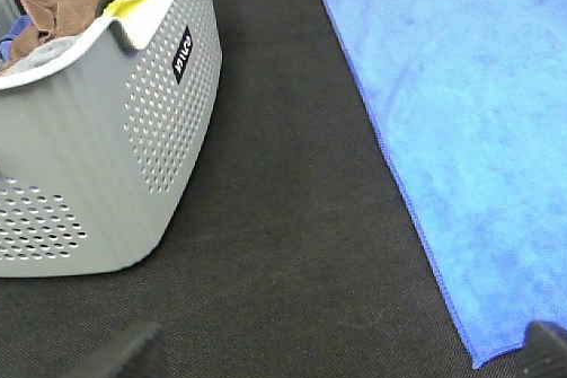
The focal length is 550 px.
Would the basket @ (98, 161) be cut away before the middle if you cropped the photo bit by bit from its left side?
Answer:
yes
Suppose a half-photo thumbnail must exclude the towel @ (537, 151). Which half, left or right, should it show?
Answer:
left
From the point of view of a person staring straight into this camera, is the basket @ (98, 161) toward their right or left?
Answer:
right
